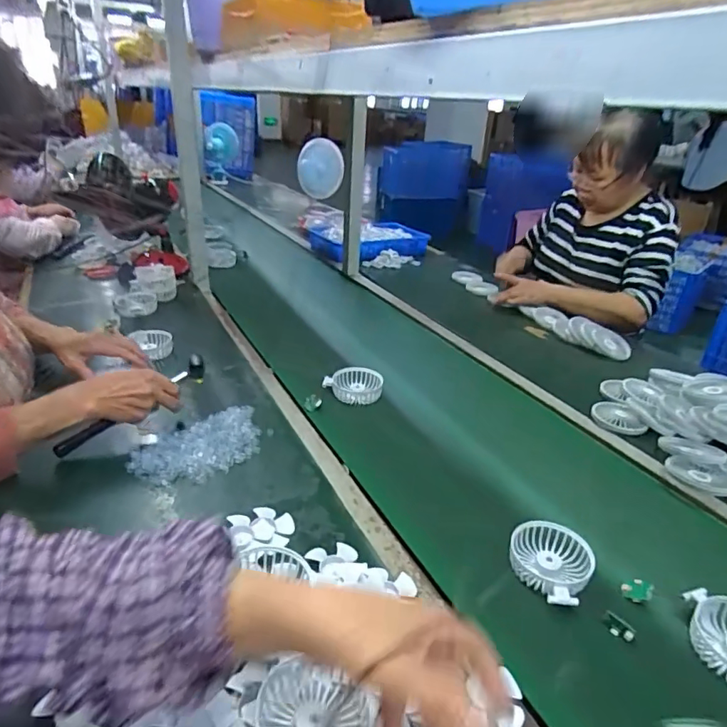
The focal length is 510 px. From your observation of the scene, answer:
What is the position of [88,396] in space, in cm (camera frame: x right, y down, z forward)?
(-38.4, 4.7, 70.6)

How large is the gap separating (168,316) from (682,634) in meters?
1.15

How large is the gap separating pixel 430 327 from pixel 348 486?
662 mm

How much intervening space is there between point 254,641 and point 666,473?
683 mm

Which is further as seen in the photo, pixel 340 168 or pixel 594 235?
pixel 340 168

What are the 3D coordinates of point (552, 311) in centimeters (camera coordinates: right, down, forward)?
(49.0, -13.4, 134.3)

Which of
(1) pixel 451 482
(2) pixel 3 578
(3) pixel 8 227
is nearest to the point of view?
(2) pixel 3 578

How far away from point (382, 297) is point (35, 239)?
1141 mm

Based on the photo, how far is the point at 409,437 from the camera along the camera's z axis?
2.771ft

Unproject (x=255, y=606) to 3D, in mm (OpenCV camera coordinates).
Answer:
(-66, 148, 304)

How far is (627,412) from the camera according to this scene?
35.49 inches

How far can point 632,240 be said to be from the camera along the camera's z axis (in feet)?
4.69

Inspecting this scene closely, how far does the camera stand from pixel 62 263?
165.0 centimetres

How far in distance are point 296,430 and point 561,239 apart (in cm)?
133.4

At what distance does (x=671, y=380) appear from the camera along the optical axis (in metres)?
1.03

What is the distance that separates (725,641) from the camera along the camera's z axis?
0.51 m

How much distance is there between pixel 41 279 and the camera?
151.4 centimetres

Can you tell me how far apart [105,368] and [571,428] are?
2.665ft

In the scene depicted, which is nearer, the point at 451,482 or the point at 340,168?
the point at 451,482

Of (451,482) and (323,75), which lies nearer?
(323,75)

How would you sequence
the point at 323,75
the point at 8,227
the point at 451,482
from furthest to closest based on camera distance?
the point at 8,227
the point at 451,482
the point at 323,75

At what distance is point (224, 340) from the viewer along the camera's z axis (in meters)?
1.12

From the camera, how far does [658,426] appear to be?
0.86 m
